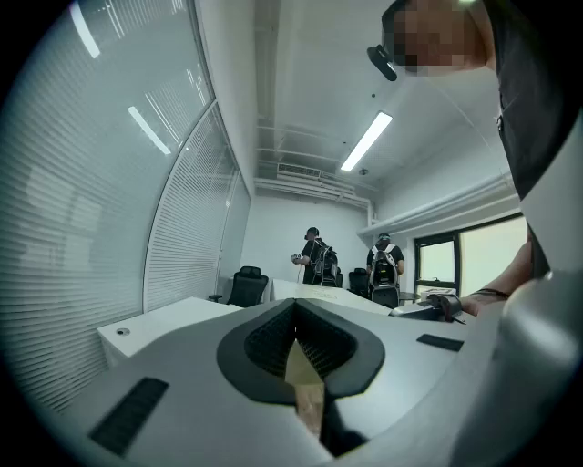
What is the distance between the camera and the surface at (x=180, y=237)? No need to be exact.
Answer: Roughly 33 inches
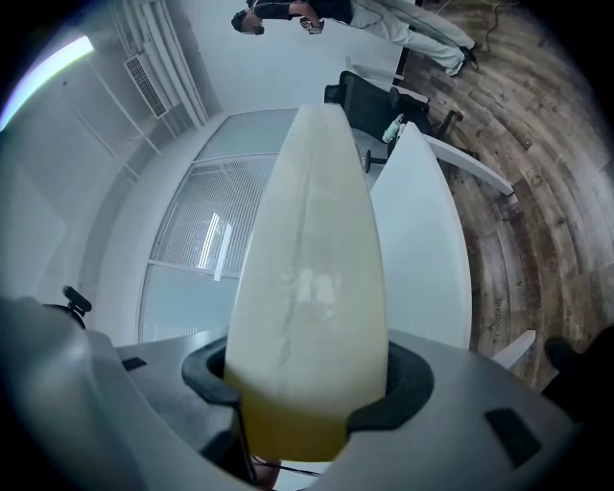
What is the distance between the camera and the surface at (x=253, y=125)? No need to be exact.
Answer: Roughly 52 inches
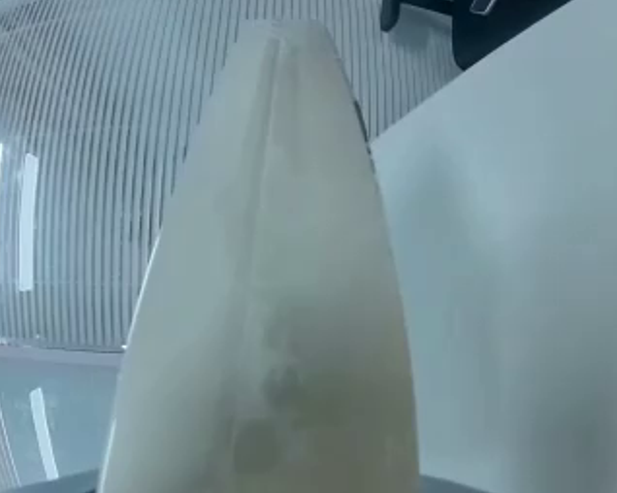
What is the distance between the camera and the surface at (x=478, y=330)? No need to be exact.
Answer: Roughly 10 inches
